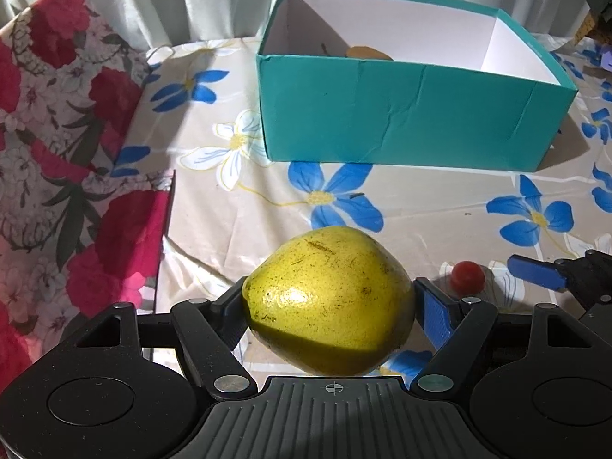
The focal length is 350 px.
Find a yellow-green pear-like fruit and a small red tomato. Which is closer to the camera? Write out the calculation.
Yellow-green pear-like fruit: pixel (330, 302), depth ≈ 10.3 cm
Small red tomato: pixel (466, 277), depth ≈ 22.9 cm
Depths: 10.3 < 22.9
Closer to the camera: yellow-green pear-like fruit
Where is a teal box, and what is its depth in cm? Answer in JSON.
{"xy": [469, 91], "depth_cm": 25.4}
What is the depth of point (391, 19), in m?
0.40
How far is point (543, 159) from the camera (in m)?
0.34
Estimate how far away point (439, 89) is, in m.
0.25
